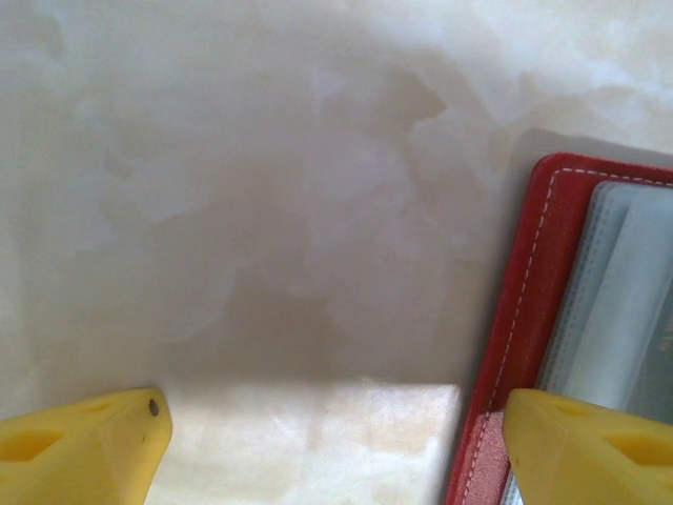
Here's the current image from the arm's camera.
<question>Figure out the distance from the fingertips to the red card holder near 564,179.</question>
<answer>70 millimeters</answer>
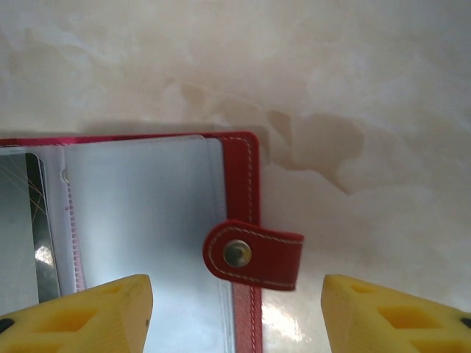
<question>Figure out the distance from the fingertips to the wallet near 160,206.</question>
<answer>47 millimeters</answer>
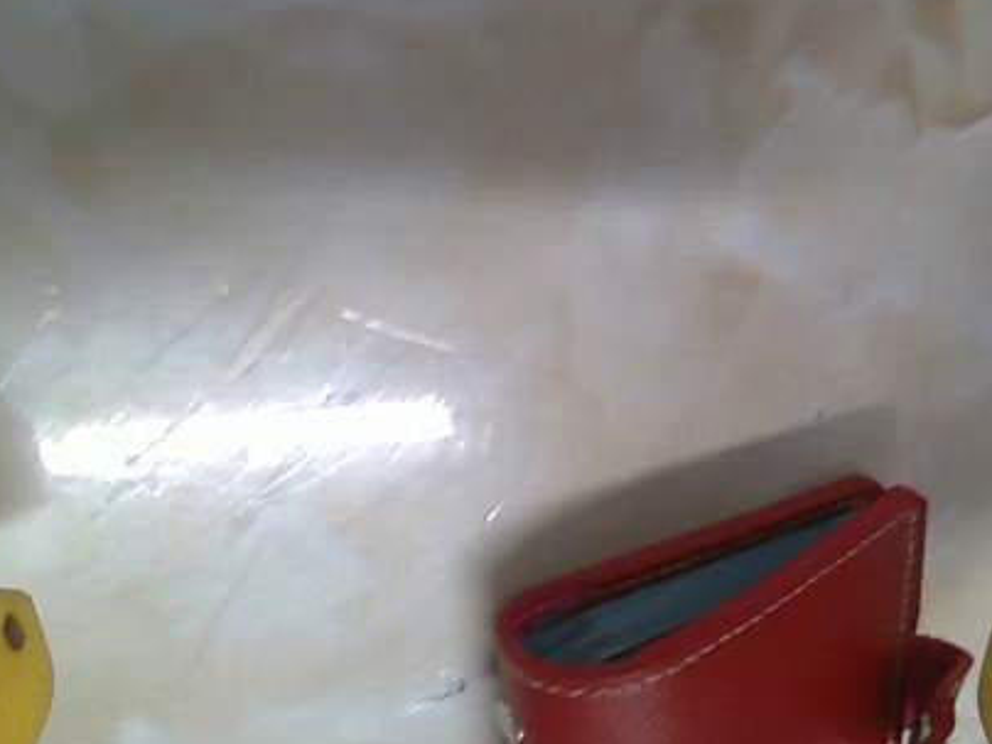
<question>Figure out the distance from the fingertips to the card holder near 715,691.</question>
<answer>58 millimeters</answer>
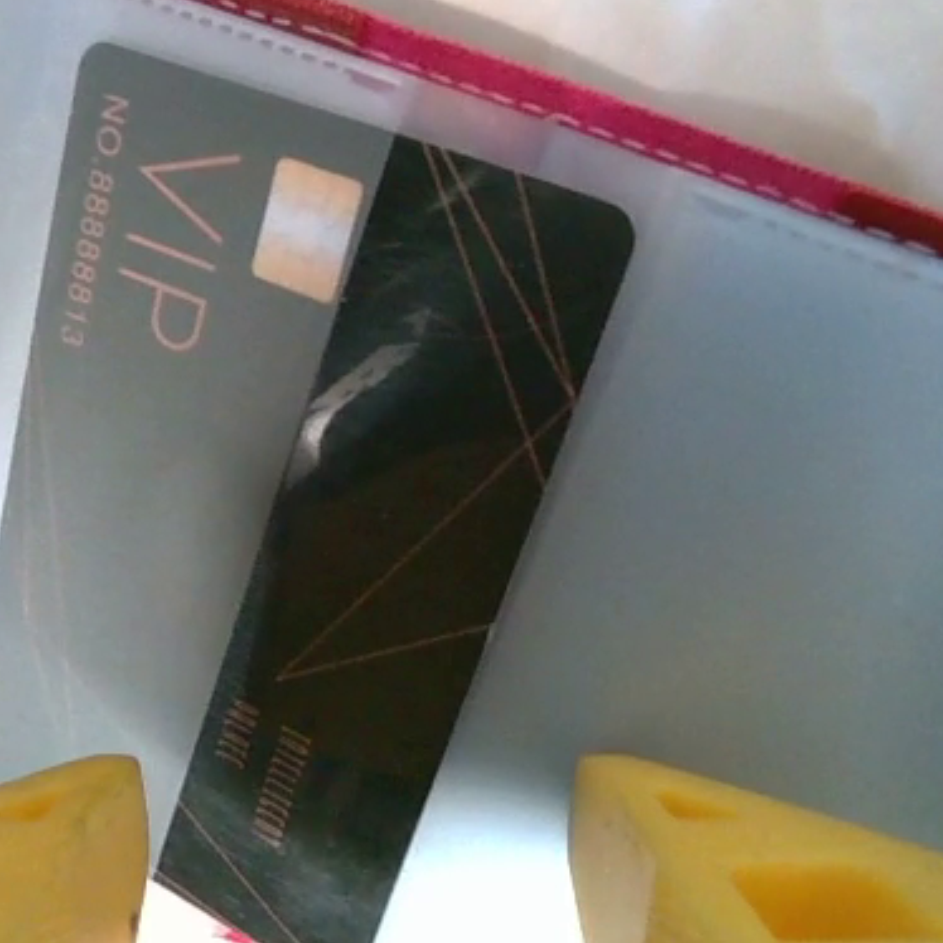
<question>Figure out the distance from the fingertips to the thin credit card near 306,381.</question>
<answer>40 millimeters</answer>
